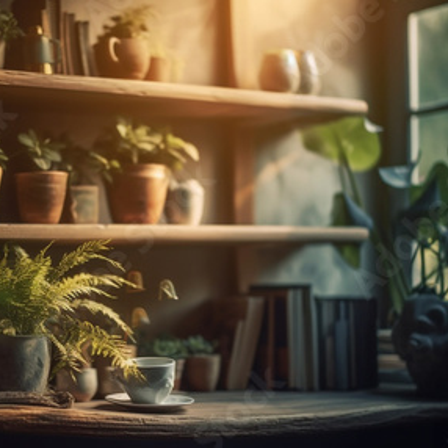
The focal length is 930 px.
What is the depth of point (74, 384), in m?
2.62
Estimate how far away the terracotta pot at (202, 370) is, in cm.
288.3
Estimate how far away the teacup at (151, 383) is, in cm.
249.2
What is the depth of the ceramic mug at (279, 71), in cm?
298.2
